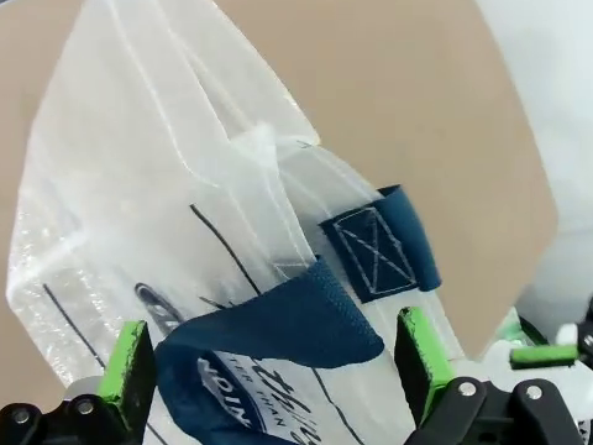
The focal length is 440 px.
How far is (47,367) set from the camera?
290 mm

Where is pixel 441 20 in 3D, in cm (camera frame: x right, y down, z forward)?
(18.7, -26.2, 51.6)

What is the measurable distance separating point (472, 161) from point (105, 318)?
46.0 centimetres

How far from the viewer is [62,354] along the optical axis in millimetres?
289

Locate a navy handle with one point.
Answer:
(272, 338)

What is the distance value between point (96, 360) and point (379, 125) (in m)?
0.35

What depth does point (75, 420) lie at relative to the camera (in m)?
0.09

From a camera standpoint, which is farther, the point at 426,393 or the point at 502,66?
the point at 502,66

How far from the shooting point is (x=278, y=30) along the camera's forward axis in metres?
0.39

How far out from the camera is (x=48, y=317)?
0.28 m

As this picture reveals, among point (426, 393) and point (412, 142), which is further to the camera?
point (412, 142)

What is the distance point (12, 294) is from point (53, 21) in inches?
8.26

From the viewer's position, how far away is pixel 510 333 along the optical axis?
2.610ft

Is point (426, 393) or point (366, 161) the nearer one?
point (426, 393)

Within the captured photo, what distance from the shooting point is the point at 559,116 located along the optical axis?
106.2cm

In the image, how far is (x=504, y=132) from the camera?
0.58 metres

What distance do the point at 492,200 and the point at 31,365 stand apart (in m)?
0.56

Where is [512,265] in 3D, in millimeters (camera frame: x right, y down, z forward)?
(306, 61, 583)
